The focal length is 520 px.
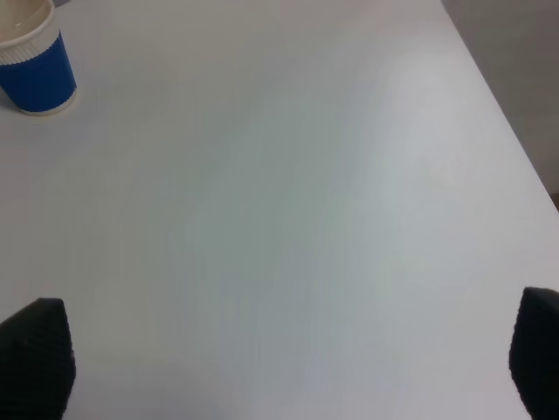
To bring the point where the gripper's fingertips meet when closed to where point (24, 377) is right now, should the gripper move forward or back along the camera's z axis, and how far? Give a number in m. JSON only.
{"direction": "back", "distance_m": 0.022}

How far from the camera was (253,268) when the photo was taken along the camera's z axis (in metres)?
0.370

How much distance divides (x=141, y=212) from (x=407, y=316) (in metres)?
0.209

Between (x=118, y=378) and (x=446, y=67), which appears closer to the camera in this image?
(x=118, y=378)

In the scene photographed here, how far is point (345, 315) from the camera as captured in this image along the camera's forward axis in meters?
0.347

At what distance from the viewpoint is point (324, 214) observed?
1.299 feet

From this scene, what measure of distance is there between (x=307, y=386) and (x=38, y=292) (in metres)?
0.194

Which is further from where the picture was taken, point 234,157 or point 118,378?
point 234,157

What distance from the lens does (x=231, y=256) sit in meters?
0.377

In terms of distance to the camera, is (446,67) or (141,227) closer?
(141,227)

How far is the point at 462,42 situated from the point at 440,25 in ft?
0.104

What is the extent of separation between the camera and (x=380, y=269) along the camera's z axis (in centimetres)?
36.6

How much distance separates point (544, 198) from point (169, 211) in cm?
28.3

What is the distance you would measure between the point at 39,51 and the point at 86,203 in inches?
5.10

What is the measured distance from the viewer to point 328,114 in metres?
0.461

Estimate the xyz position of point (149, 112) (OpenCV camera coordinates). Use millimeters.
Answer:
(-113, -89, 470)

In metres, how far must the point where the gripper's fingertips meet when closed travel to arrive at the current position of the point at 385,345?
0.229

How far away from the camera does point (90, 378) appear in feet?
1.074

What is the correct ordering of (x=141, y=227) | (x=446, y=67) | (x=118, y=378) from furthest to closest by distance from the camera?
(x=446, y=67) > (x=141, y=227) > (x=118, y=378)

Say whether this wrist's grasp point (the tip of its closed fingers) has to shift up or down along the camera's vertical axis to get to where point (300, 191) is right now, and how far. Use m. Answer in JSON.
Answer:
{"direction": "up", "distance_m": 0.048}

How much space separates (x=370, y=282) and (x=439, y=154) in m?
0.134

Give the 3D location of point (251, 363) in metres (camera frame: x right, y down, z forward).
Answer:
(-0.016, 0.094, 0.329)

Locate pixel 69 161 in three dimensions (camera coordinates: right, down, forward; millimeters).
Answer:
(-171, -43, 437)

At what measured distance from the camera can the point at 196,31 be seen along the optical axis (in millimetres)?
540

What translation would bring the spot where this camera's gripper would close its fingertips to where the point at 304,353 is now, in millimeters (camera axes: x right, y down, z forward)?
(12, 57, 212)

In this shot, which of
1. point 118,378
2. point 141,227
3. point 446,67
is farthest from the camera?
point 446,67

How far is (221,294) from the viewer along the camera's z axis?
1.177 ft
